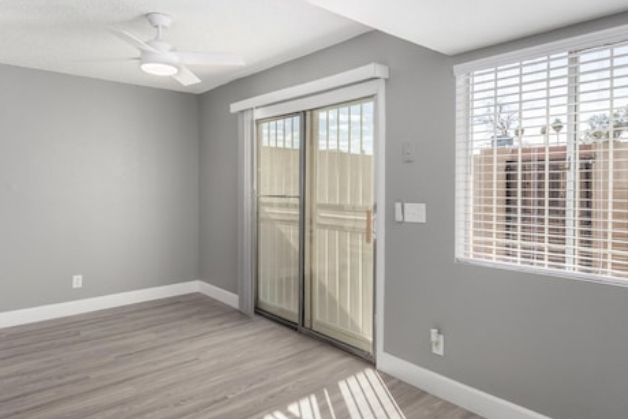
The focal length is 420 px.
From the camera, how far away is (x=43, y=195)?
4.29 meters

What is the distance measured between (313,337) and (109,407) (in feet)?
5.32

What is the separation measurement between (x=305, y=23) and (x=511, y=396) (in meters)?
2.66

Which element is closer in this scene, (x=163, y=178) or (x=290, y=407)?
(x=290, y=407)

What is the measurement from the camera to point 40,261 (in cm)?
431

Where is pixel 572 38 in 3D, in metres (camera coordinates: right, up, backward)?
(1.31, 0.87, -2.03)

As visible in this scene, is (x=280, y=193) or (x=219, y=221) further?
(x=219, y=221)

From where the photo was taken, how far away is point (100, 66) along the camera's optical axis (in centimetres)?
401

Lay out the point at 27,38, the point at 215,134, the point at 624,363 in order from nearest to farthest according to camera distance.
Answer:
the point at 624,363, the point at 27,38, the point at 215,134

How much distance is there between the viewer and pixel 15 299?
4.21m

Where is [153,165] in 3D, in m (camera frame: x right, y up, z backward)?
(-1.85, 0.52, -4.96)

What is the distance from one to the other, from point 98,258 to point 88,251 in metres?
0.13

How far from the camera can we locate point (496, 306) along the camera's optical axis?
2.42 metres

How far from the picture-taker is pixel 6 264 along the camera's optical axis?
163 inches

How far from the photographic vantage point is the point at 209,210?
5.14 metres

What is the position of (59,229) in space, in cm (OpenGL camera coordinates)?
(-256, -19, -440)

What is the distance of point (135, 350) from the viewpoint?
356cm

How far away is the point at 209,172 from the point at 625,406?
4.36 m

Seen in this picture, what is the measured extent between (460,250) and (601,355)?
0.87 m

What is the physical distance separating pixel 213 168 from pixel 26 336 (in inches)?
93.1

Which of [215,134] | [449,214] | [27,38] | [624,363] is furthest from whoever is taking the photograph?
[215,134]

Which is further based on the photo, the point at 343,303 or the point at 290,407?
the point at 343,303

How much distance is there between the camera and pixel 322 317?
372 centimetres
